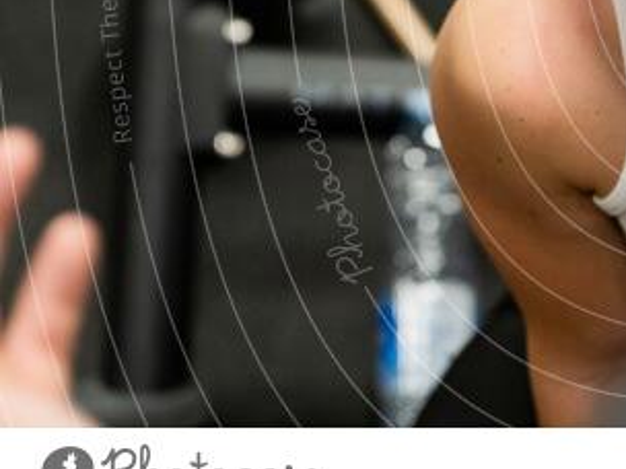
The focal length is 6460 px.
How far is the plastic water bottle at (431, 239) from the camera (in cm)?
334.4
